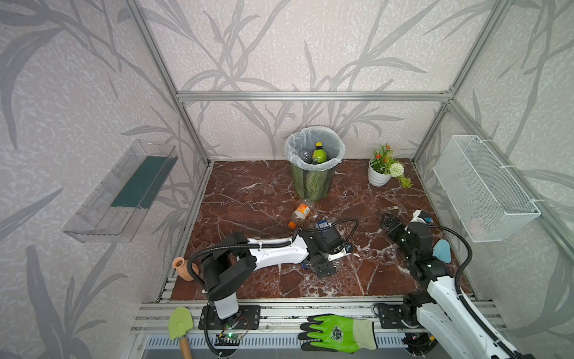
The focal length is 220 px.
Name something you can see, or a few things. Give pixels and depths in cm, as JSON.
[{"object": "green wood-pattern trash bin", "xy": [312, 186], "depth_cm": 96.2}, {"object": "green and black work glove", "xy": [331, 332], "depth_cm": 70.9}, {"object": "white pot with flowers", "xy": [383, 165], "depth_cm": 102.9}]
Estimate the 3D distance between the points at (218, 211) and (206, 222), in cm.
7.3
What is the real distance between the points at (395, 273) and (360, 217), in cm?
26.1
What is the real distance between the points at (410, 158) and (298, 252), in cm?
98.0
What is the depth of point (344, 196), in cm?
108.6
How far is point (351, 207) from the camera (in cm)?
104.1
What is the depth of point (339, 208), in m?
1.039
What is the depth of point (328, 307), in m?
0.784
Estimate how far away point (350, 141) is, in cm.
118.1
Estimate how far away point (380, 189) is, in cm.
111.0
